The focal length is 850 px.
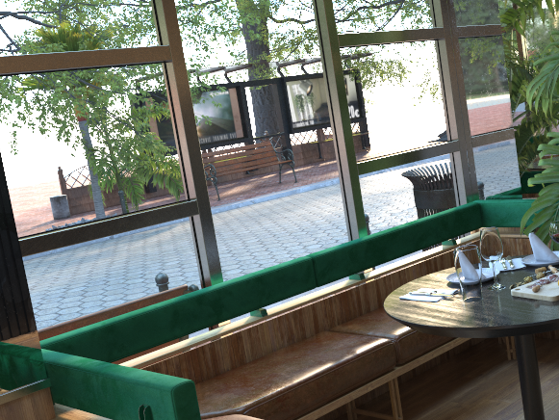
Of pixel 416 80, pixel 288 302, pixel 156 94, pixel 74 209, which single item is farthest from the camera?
pixel 416 80

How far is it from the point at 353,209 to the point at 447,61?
1214 millimetres

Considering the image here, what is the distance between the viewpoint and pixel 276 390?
11.6 ft

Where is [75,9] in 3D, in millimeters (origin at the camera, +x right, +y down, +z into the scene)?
(-827, -830, 3730)

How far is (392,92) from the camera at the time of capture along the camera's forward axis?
4924mm

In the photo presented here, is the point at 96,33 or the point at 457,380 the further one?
the point at 457,380

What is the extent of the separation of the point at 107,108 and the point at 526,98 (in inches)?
93.7

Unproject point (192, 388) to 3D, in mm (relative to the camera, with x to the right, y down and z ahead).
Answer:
(-247, 525, 2616)

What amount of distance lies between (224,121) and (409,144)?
131 cm

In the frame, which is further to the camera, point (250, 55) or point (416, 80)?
point (416, 80)

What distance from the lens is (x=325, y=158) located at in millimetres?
4594

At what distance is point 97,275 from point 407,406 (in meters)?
1.66

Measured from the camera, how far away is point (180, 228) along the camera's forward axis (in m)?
4.03

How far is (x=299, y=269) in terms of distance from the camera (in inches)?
166

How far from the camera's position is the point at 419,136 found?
5073 mm

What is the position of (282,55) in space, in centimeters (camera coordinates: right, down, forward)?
(2, -79, 441)

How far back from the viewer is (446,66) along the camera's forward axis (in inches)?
204

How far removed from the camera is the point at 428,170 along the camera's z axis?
16.8 feet

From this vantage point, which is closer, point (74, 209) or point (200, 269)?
point (74, 209)

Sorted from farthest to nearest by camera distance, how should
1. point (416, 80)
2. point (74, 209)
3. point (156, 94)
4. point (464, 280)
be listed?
1. point (416, 80)
2. point (156, 94)
3. point (74, 209)
4. point (464, 280)

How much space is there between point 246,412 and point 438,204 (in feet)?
7.32

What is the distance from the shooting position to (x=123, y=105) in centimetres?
386

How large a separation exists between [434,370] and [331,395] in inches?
50.4
